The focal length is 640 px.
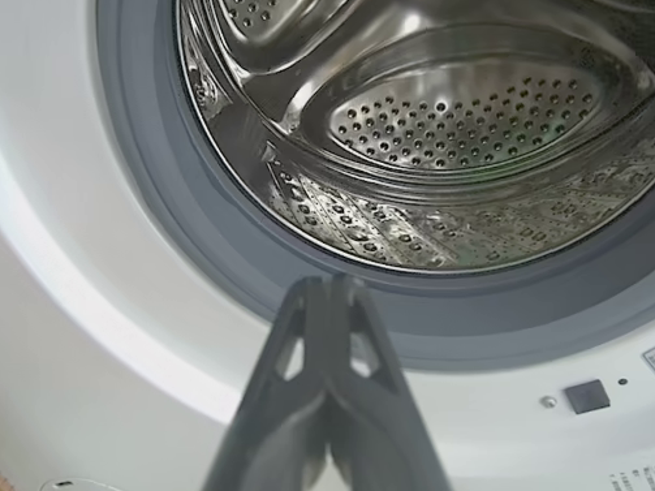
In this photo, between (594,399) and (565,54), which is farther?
(565,54)

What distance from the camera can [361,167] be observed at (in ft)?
2.48

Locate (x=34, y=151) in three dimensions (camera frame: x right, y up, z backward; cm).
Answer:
(-16.3, 5.2, -36.2)

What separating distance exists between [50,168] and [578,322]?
1.020 feet

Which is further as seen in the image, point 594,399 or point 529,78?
point 529,78

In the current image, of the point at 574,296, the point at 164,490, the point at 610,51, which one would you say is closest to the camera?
the point at 574,296

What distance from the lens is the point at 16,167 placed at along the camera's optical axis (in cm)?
36.8

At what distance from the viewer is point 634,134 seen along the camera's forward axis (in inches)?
26.73

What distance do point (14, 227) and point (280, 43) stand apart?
0.41 meters

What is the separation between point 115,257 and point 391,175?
42.4 cm

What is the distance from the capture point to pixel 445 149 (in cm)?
73.9

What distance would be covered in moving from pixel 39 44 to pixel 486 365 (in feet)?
0.99

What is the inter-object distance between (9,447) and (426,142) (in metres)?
0.51

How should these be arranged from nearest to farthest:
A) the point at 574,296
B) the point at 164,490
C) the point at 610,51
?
the point at 574,296 → the point at 164,490 → the point at 610,51

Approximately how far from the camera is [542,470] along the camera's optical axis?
0.41 metres

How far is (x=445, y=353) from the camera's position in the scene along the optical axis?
0.39m

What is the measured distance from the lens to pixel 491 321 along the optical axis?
391 mm

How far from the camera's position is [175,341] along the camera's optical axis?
424 millimetres

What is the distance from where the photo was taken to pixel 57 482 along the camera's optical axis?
0.51m

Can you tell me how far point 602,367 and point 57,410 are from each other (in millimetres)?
366

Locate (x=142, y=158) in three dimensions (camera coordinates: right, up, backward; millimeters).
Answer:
(-100, 47, -351)

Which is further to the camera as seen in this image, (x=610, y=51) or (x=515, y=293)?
(x=610, y=51)

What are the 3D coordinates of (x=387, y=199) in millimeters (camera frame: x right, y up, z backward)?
(67, 52, -748)
